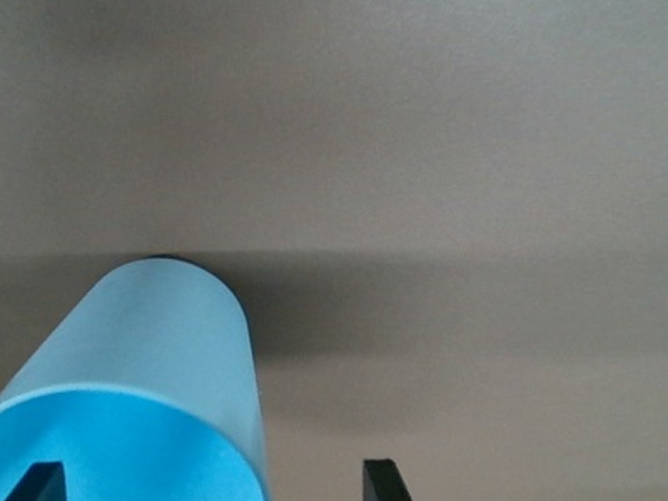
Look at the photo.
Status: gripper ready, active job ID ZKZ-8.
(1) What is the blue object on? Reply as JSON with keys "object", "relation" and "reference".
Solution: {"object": "blue cup", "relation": "on", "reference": "plain grey-brown surface"}
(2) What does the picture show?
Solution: A close view of a plain grey-brown surface with a rounded, open-ended object and dark gripper tips at the bottom edge.
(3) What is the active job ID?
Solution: ZKZ-8
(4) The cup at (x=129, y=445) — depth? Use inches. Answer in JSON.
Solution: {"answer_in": 7.9}
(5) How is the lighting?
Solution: Dim, with soft shadows
